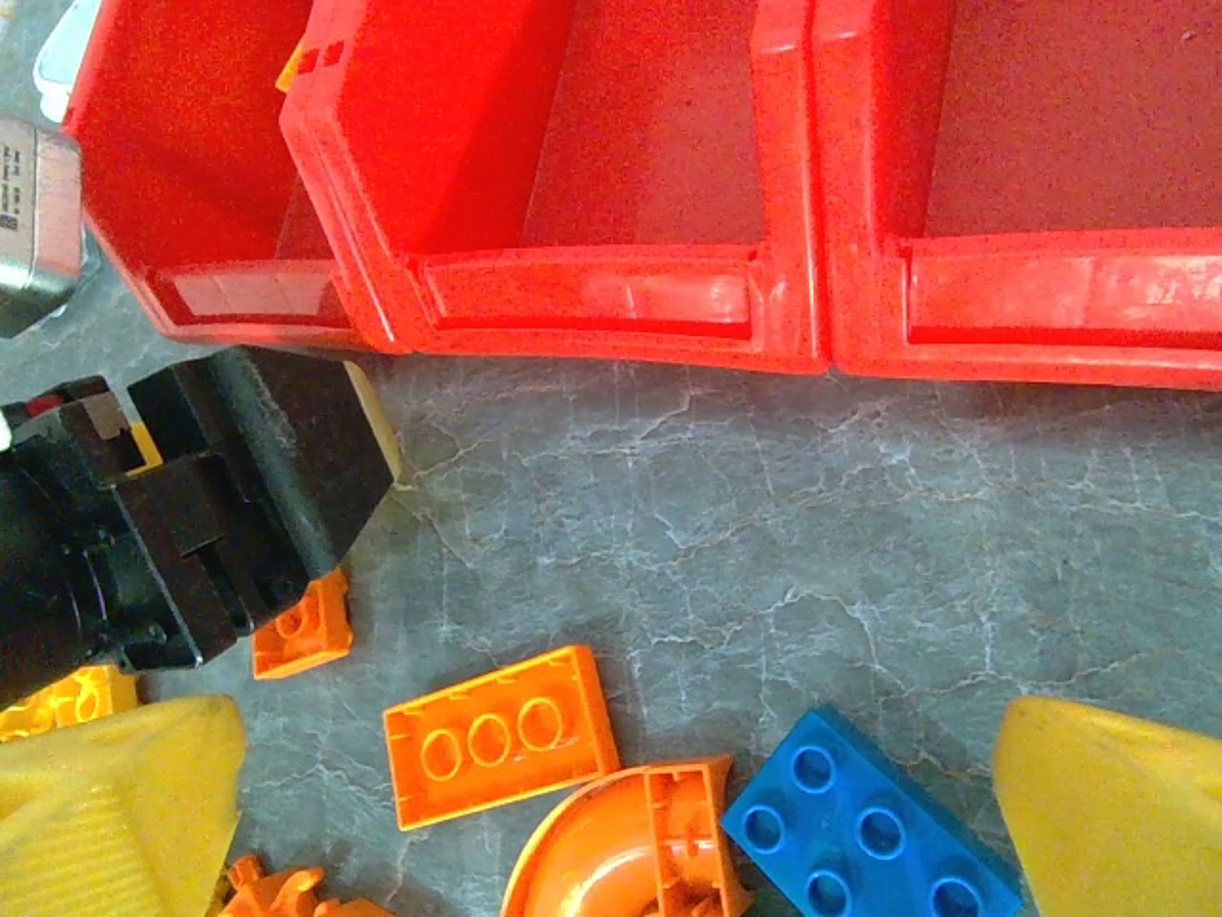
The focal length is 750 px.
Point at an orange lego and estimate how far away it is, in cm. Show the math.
Position in the image: (501, 732)
Edge pixels: (479, 679), (513, 802)
Size in pixels = √((513 - 479)² + (802 - 679)²) = 128 px
Actual size ≈ 3.2 cm
Depth = focal length · actual size / size in pixels = 750 · 3.2 / 128 = 18.8 cm
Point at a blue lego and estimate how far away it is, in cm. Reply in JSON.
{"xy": [869, 841], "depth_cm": 14.1}
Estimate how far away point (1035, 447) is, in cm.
16.3
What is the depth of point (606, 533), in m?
0.205
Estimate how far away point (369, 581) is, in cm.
23.9
